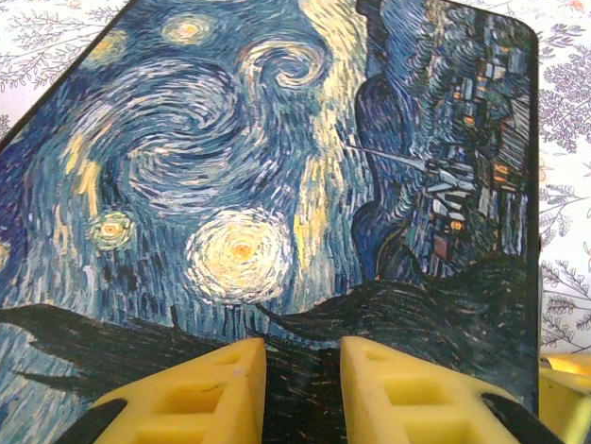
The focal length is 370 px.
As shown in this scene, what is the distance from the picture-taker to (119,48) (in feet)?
0.476

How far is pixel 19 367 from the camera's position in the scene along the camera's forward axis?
3.57 inches

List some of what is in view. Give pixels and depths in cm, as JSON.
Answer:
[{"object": "dark painted box", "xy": [237, 165], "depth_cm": 12.3}]

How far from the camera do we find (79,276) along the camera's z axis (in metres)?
0.102

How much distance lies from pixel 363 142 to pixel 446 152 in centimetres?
3.0

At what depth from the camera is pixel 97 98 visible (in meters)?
0.132

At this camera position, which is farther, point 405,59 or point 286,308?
point 405,59

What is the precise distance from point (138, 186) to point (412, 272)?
89mm

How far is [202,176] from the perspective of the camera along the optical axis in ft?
0.394

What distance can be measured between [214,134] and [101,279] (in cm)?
5.9

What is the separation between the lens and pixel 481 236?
0.117m

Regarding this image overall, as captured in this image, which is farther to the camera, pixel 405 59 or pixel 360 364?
pixel 405 59

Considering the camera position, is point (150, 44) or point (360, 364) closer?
point (360, 364)

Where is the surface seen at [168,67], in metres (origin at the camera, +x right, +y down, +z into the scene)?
(-0.049, -0.060, 0.142)

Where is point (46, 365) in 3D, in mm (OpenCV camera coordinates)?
(-62, 36, 91)

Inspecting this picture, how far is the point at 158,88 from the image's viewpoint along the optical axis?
5.38 inches

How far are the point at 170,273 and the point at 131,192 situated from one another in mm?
31

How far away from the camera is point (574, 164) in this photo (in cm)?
24.7
